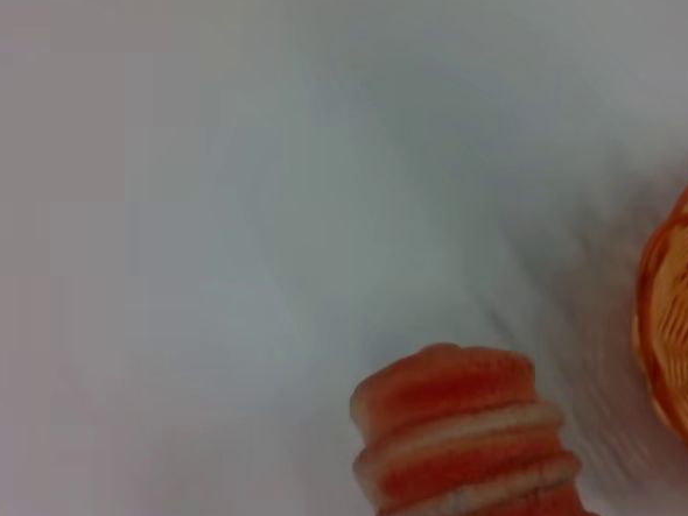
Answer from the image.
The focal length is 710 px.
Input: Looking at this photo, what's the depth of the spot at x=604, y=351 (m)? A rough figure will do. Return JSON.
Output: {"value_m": 0.28}
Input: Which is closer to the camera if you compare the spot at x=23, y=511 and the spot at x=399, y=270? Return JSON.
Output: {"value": "spot at x=23, y=511"}
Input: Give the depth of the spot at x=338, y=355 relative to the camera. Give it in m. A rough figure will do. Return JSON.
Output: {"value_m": 0.26}
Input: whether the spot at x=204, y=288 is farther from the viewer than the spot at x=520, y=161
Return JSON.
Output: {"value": false}
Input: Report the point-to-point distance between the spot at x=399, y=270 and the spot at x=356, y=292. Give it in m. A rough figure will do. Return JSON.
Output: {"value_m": 0.02}
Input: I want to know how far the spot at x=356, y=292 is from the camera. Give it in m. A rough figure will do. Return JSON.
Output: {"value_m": 0.27}
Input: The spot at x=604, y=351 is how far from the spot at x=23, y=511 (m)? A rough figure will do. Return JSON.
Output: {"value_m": 0.21}
